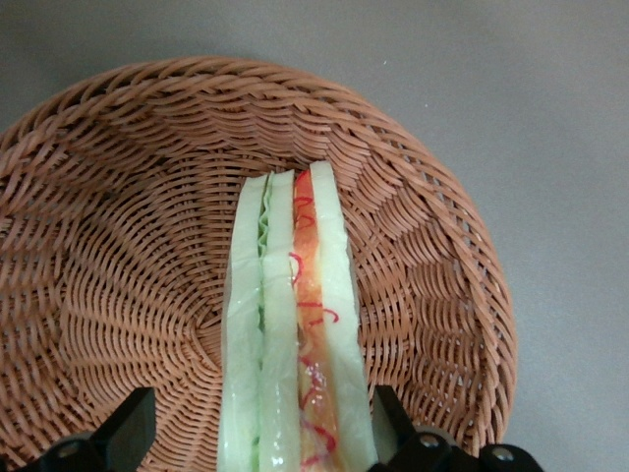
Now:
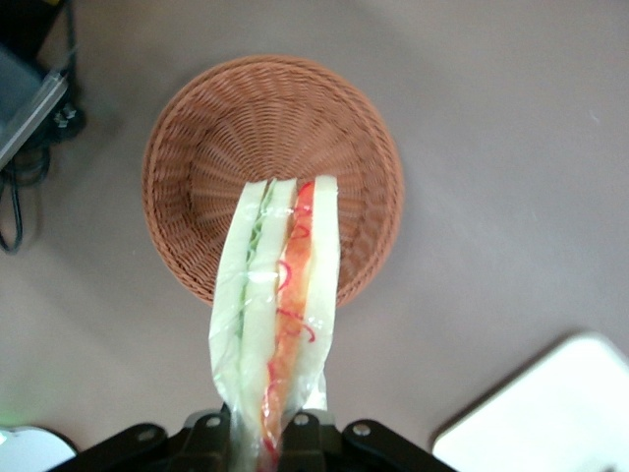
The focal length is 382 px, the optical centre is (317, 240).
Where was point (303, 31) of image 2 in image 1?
[330, 27]
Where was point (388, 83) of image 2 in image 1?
[484, 155]
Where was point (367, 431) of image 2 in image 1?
on the gripper
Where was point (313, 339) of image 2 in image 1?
moved
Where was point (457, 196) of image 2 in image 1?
[576, 378]
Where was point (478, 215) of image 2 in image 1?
[609, 417]
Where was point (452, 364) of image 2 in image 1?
out of view
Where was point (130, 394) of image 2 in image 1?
out of view
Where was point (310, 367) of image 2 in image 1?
moved
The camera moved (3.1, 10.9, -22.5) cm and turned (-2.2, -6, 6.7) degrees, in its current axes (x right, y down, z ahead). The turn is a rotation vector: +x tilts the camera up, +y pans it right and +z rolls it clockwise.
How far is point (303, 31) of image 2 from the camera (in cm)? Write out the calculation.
Match in image 1: (330, 27)
Lens distortion: small
With the camera's turn undone = (330, 27) rotated by (2.2, 6, -6.7) degrees = (344, 4)
Disparity in x = 344 − 303 = 41 px
Pixels from centre = 344 − 317 = 27 px
Depth = (focal length × move right − pixels from centre × move ahead) / disparity = (382 × 3.1 − 27 × (-22.5)) / 41 = (1184.2 − (-607.5)) / 41 = 1791.7 / 41 = 43.7 cm
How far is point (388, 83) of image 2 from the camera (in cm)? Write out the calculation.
Match in image 1: (484, 155)
Lens distortion: small
With the camera's turn undone = (484, 155) rotated by (2.2, 6, -6.7) degrees = (523, 112)
Disparity in x = 523 − 388 = 135 px
Pixels from centre = 523 − 317 = 206 px
Depth = (focal length × move right − pixels from centre × move ahead) / disparity = (382 × 3.1 − 206 × (-22.5)) / 135 = (1184.2 − (-4635)) / 135 = 5819.2 / 135 = 43.1 cm
